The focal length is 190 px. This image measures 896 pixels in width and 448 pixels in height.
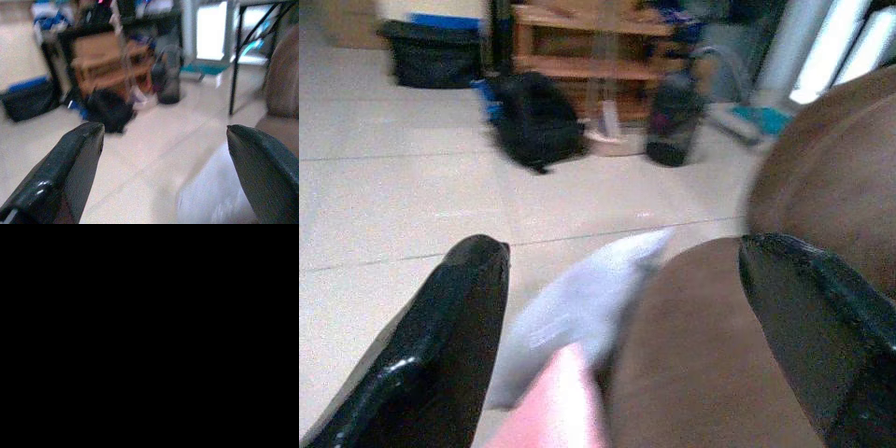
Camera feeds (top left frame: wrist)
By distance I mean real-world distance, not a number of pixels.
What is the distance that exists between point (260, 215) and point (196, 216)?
57.8cm

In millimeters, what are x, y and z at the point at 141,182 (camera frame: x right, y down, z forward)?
(-46, 336, 910)

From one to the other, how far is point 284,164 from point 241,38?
1133 millimetres

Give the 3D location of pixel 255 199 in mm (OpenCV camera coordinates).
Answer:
(43, 36, 77)

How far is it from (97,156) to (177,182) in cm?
85.4

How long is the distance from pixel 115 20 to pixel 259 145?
1240 millimetres

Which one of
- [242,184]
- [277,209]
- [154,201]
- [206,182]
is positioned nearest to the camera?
[277,209]

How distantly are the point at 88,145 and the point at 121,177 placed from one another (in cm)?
93.2

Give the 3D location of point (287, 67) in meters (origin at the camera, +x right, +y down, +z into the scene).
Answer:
(0.386, -0.128, 0.535)

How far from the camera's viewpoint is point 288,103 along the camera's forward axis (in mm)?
550

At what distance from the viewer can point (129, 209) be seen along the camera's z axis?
2.642 feet

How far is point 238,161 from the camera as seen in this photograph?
0.092 m

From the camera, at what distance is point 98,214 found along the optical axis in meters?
0.802

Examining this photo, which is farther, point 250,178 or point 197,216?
point 197,216

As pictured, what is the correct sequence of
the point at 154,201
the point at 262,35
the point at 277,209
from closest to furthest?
the point at 277,209 < the point at 154,201 < the point at 262,35

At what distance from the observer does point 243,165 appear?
3.39 inches

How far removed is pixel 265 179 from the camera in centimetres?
6.9

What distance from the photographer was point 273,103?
58.0 cm

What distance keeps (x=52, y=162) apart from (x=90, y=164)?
2.2 cm

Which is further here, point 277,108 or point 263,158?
point 277,108

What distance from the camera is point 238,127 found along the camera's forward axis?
0.312 ft

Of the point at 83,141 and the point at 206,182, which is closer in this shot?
the point at 83,141

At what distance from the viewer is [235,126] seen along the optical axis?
99 mm
